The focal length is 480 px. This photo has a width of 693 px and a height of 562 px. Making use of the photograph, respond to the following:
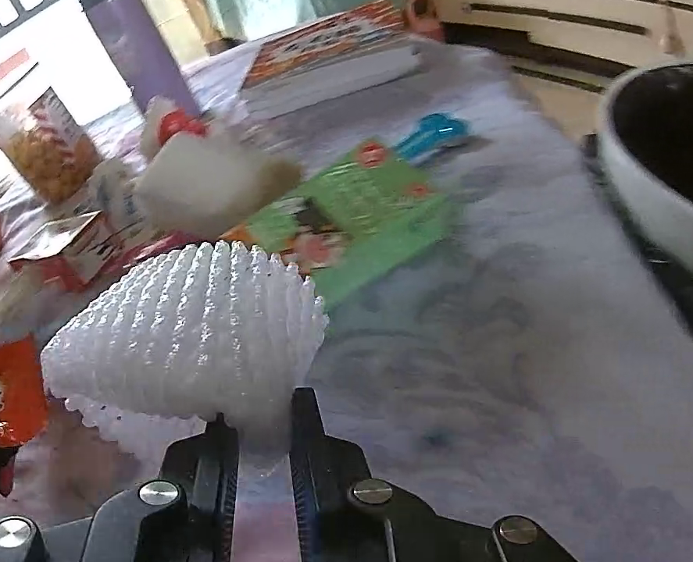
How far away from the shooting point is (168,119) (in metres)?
0.284

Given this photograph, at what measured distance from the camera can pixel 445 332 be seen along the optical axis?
0.582 feet

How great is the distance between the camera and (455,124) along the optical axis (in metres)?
0.256

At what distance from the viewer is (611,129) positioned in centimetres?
19.0

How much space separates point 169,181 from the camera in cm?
23.3

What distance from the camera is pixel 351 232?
18.7cm

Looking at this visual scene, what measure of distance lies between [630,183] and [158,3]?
2559 millimetres

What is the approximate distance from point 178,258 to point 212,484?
0.237 ft

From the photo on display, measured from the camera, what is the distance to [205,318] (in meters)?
0.111

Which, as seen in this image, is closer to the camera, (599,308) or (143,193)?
(599,308)

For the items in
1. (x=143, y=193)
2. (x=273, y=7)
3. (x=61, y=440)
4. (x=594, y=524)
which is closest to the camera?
(x=594, y=524)

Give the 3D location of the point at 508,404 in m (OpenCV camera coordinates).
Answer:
(0.054, 0.040, 0.149)

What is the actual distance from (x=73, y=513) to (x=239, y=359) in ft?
0.420

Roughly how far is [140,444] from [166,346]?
30 mm

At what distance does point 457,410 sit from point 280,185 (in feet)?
0.466

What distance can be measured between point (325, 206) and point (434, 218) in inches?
1.77

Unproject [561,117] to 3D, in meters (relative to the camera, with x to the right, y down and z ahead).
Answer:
(0.601, -0.432, 1.171)

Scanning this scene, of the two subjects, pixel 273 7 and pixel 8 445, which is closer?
pixel 8 445

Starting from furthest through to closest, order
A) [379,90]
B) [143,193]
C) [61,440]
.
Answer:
[379,90] > [143,193] > [61,440]

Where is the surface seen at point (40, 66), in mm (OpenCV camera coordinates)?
(-315, -233, 400)

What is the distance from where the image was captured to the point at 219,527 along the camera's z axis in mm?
71

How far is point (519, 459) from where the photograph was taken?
0.439ft

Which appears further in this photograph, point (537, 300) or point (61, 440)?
point (61, 440)
